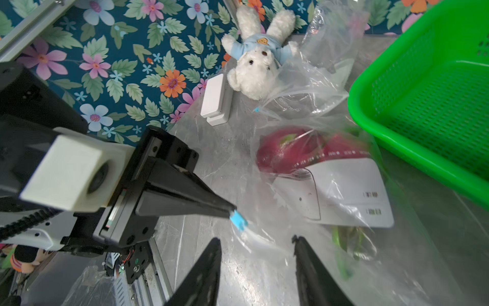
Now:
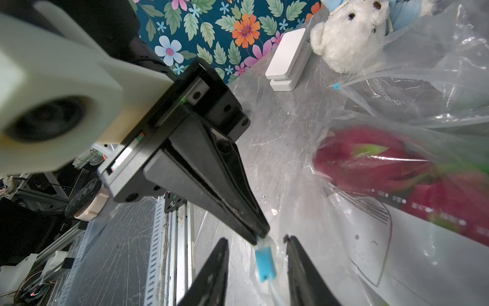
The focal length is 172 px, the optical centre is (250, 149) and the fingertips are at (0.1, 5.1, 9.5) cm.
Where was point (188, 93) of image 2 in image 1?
[148, 149]
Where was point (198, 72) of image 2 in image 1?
[151, 134]
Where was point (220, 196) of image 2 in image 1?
[196, 199]
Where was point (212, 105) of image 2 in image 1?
[167, 152]
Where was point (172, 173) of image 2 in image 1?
[158, 202]
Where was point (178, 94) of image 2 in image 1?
[141, 153]
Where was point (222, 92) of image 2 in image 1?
[171, 141]
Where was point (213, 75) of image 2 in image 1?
[162, 132]
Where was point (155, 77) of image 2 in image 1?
[127, 146]
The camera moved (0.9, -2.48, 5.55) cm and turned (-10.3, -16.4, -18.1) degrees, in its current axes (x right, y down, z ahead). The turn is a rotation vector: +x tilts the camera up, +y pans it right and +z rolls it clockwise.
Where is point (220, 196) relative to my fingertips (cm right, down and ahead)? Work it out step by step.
In image 1: (196, 199)
Lens distortion: small
Corrected for the turn = (196, 199) rotated by (10.3, 16.4, 18.1) degrees = (240, 155)
Disparity in y = 155 − 196 = -41 px
Pixels from centre = 155 − 149 = 6 px
Depth = (focal length × move down − pixels from centre × move ahead) ÷ disparity = (172 × (-2.48) − 6 × 5.55) ÷ (-41) = (-426.56 − 33.3) ÷ (-41) = -459.86 ÷ (-41) = 11.2 cm
Right of the camera ≈ -2.0 cm
Down from the camera ≈ 2.8 cm
From the fingertips = (right, down, depth) − fingertips = (-2.0, 2.8, 11.2) − (0.1, 5.1, 9.5) = (-2.1, -2.3, 1.7) cm
If I closed now, would that point be between the fingertips? no
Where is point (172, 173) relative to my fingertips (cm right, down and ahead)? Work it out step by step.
In image 1: (158, 202)
Lens distortion: small
Corrected for the turn = (158, 202) rotated by (10.3, 16.4, 18.1) degrees = (210, 146)
Disparity in x = 210 − 172 = 38 px
Pixels from centre = 210 − 250 = -40 px
Depth = (focal length × move right − pixels from centre × move ahead) ÷ disparity = (172 × 0.9 − (-40) × 5.55) ÷ 38 = (154.8 − (-222)) ÷ 38 = 376.8 ÷ 38 = 9.9 cm
Right of the camera = (x − centre x) × depth ÷ focal length = (172 − 250) × 9.9 ÷ 172 = -4.5 cm
Down from the camera = (y − centre y) × depth ÷ focal length = (173 − 149) × 9.9 ÷ 172 = 1.4 cm
From the fingertips = (right, down, depth) − fingertips = (-4.5, 1.4, 9.9) − (0.1, 5.1, 9.5) = (-4.6, -3.7, 0.4) cm
If I closed now, would that point be between the fingertips? no
